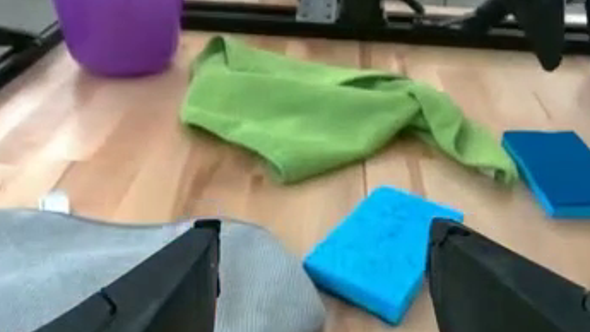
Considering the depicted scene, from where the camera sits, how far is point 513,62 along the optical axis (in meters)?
0.66

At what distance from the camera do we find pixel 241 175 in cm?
43.0

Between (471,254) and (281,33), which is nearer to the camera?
(471,254)

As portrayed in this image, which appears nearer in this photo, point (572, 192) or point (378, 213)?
point (378, 213)

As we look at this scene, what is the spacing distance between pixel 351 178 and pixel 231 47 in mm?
231

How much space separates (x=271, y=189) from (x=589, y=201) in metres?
0.23

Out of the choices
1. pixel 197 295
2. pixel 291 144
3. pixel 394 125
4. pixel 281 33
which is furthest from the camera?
pixel 281 33

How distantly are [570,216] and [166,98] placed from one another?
0.36m

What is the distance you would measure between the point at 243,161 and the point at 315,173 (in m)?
0.06

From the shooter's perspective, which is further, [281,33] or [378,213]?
[281,33]

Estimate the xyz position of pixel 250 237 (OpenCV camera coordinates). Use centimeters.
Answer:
(-2.7, 4.2, 32.9)

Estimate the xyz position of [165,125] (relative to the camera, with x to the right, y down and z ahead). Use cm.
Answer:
(-11.6, -3.6, 49.0)

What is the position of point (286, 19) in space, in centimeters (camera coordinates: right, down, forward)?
(-1.2, -18.8, 70.5)

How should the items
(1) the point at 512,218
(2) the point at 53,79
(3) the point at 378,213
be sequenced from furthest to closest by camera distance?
(2) the point at 53,79 → (1) the point at 512,218 → (3) the point at 378,213

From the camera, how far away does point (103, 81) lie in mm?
565

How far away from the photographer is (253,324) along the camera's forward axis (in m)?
0.28

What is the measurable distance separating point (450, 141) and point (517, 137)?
0.206ft

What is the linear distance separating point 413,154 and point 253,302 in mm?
229

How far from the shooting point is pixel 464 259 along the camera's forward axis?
0.294 feet

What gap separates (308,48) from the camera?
669mm

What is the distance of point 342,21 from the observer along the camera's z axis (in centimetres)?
69.3

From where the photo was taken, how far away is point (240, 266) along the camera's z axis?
30.8cm

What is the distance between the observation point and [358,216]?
0.36 metres
